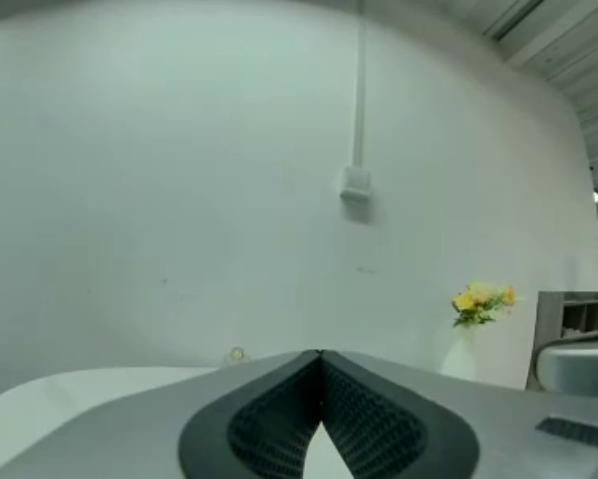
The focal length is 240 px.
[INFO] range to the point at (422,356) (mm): 736
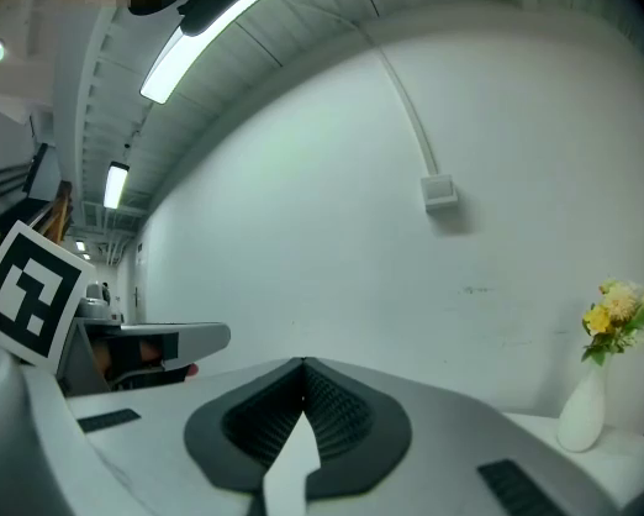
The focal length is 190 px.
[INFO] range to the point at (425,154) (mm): 502
